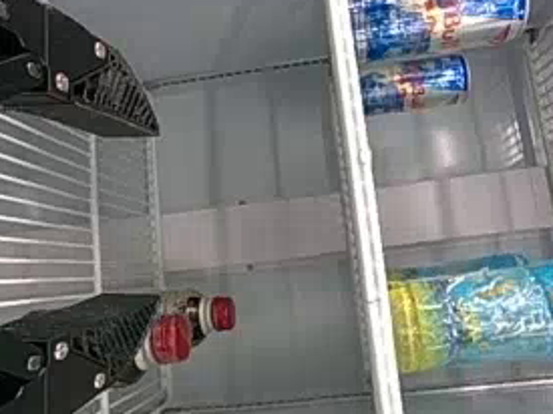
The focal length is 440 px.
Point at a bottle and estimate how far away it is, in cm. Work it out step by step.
Pixel: (547, 310)
Endpoints: (535, 267), (543, 359)
Size in pixels = √((543 - 535)² + (359 - 267)²) = 92 px
Actual size ≈ 6.3 cm
Distance = focal length · actual size / size in pixels = 440 · 6.3 / 92 = 30.1 cm
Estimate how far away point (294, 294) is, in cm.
62.4
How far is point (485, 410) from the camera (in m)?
0.47
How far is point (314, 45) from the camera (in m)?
0.58
